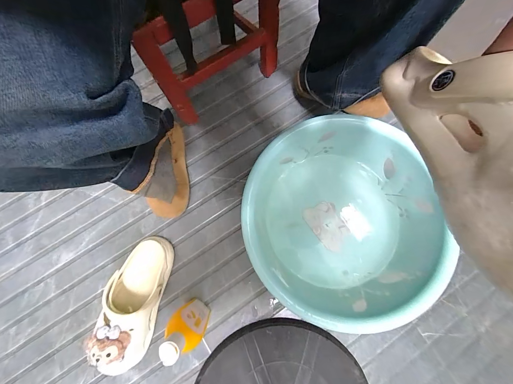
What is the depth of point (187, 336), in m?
0.39
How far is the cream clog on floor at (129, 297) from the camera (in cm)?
46.1
